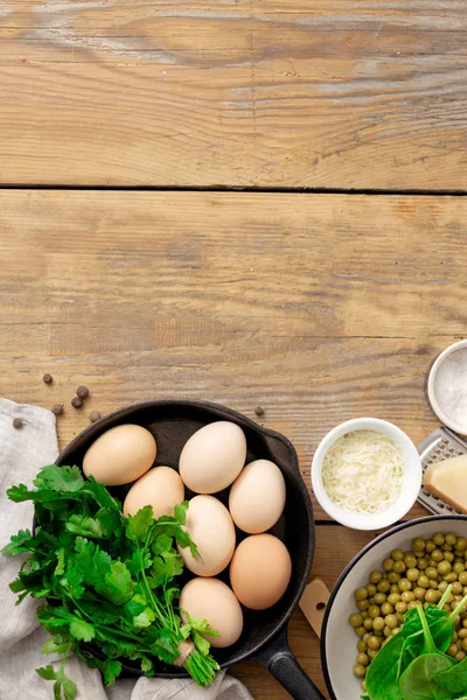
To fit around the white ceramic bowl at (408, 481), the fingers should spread 8.1 centimetres.
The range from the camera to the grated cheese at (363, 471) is 92.4 centimetres.
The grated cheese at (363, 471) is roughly 6.1 centimetres across.
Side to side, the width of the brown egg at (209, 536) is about 4.0 centimetres.
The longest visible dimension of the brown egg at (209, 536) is 5.7 centimetres.
